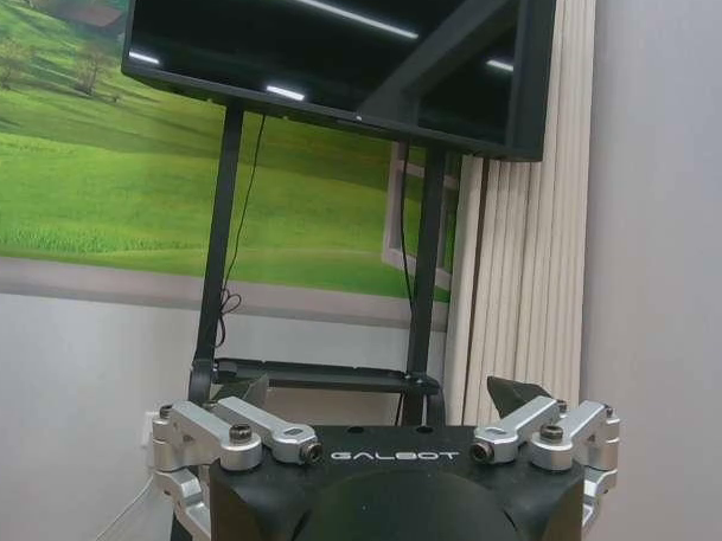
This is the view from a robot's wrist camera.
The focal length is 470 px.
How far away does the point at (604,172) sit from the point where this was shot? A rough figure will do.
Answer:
51 inches
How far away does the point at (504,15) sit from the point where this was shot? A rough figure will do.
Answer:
44 inches
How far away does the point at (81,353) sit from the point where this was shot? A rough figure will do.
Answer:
43 inches
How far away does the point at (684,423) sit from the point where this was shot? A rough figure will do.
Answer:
39 inches
